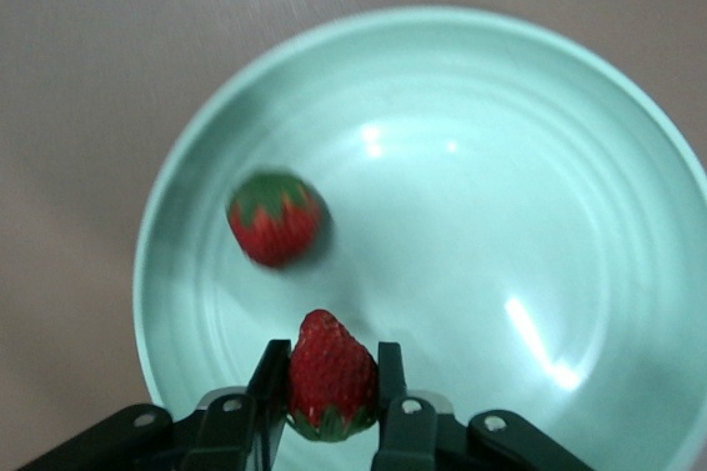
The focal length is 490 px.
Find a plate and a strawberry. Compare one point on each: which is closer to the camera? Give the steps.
Plate: pixel (530, 234), depth ≈ 17.7 cm
Strawberry: pixel (332, 374), depth ≈ 13.5 cm
Comparison: 13.5 < 17.7
Answer: strawberry
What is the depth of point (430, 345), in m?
0.185
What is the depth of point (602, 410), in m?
0.178
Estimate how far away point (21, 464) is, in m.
0.207
